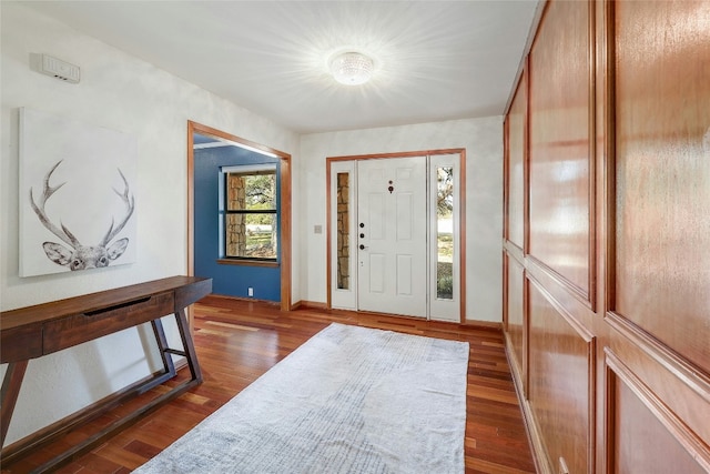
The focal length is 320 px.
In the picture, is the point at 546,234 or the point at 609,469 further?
the point at 546,234

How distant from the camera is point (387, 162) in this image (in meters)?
4.12

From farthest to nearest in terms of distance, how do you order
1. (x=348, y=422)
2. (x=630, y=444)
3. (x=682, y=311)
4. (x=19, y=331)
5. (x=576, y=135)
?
(x=348, y=422) > (x=19, y=331) > (x=576, y=135) > (x=630, y=444) > (x=682, y=311)

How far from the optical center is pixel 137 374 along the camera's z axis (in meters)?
2.40

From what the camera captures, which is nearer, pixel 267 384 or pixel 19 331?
pixel 19 331

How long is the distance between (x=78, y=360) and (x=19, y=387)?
0.46 metres

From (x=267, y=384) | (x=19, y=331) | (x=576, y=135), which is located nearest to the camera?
(x=576, y=135)

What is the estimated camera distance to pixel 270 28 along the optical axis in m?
1.95

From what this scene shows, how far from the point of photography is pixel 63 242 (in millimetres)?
1915

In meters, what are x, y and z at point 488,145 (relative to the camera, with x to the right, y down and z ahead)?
(1.52, -1.04, 3.68)

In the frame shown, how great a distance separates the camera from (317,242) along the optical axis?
4504 mm

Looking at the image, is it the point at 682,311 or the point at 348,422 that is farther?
the point at 348,422

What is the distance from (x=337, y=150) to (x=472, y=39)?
246 cm

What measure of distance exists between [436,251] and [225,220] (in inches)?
131

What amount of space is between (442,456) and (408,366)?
1.03 m

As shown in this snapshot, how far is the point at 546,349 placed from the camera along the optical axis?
1586mm

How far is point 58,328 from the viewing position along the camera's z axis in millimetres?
1609

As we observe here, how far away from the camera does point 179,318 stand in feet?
7.98

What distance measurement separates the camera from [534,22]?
73.1 inches

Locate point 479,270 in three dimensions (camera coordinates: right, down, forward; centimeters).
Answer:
(145, 39, 376)

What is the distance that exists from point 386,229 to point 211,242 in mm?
2891

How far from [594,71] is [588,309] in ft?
2.38

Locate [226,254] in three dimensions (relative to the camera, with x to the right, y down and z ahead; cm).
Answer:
(-206, 29, 520)
